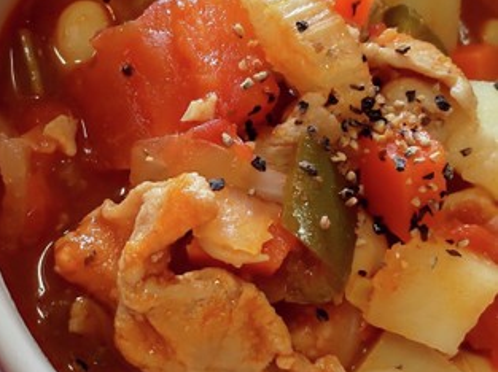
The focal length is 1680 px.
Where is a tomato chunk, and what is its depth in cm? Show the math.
Pixel: (172, 72)
Opposite edges: (81, 118), (252, 32)
Size in the image = √((252 - 81)² + (118 - 32)²) = 191 px
Physical size ≈ 2.6 cm
Distance = focal length × physical size / size in the image = 1680 × 2.6 / 191 = 22.9 cm
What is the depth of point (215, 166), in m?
0.22
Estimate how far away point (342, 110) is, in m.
0.22
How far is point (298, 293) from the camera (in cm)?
21.8
